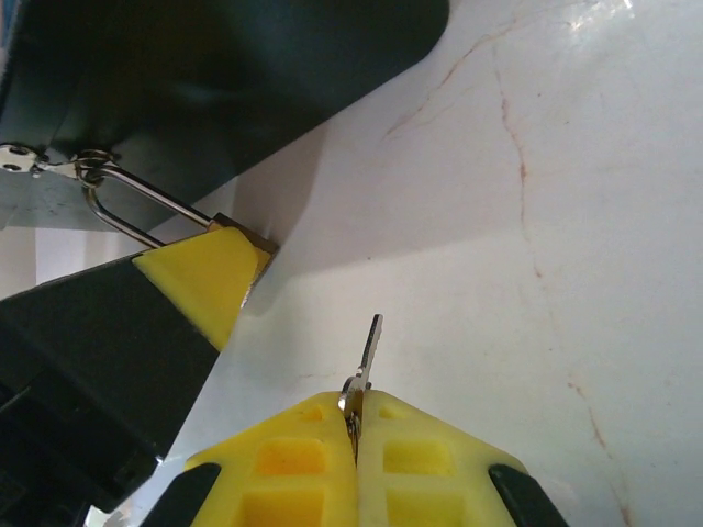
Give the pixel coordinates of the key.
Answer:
(371, 346)

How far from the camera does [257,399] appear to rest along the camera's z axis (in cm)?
17.7

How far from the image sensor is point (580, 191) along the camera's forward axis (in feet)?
0.29

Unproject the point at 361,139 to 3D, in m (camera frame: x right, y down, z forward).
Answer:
(0.004, -0.039, 0.135)

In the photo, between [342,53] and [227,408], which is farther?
[227,408]

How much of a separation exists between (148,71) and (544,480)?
0.13 meters

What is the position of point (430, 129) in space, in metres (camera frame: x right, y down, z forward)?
(0.022, -0.036, 0.116)

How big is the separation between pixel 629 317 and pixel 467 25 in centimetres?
7.9

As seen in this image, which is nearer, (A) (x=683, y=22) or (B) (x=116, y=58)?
(A) (x=683, y=22)

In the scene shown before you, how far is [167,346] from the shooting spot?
0.12 meters

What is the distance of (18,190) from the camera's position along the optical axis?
173 mm

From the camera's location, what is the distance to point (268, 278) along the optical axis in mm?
172

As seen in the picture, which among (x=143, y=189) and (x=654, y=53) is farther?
(x=143, y=189)

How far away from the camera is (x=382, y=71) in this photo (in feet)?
0.40

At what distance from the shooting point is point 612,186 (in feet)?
0.28

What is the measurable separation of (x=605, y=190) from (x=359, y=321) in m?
0.08

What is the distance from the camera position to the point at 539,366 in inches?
3.71

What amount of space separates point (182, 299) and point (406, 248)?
0.212 ft
